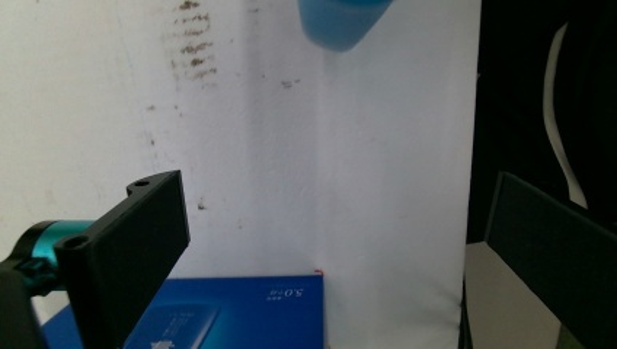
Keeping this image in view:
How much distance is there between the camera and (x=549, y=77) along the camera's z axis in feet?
1.132

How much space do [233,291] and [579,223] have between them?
0.291 metres

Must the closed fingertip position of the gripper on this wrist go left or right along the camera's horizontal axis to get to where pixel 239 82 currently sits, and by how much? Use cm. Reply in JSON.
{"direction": "left", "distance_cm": 7.1}

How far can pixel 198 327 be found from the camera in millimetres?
259

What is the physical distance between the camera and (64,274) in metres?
0.060

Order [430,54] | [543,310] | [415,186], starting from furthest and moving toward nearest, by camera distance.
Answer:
[543,310] → [415,186] → [430,54]

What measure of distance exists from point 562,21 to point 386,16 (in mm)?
212

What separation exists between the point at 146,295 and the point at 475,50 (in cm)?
29.2

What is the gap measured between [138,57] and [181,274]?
21.6cm

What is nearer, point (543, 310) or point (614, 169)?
point (614, 169)

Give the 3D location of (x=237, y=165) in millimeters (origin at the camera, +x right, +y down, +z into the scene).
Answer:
(-67, -9, 298)

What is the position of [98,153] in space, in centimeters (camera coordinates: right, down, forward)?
(-20.1, -2.0, 30.0)

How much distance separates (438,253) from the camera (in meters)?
0.316

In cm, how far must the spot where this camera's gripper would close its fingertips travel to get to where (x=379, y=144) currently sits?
18.7

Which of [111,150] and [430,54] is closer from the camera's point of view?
[430,54]

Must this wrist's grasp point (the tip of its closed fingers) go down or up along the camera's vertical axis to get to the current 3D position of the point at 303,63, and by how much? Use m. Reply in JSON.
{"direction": "up", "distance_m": 0.098}

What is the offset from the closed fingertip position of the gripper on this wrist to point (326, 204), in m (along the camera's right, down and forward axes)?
(0.007, 0.027, 0.194)

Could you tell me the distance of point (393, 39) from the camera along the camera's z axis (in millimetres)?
264

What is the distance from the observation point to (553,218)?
0.075 m

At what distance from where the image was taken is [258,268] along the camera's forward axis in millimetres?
327

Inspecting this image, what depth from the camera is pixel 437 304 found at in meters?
0.333

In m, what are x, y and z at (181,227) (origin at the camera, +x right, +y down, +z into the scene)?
(-0.039, 0.016, 0.097)

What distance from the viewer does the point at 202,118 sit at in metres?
0.287

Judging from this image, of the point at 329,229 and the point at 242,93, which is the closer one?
the point at 242,93

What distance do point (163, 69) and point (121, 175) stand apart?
0.112 m

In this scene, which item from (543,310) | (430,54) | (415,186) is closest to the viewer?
(430,54)

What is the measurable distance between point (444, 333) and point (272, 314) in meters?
0.200
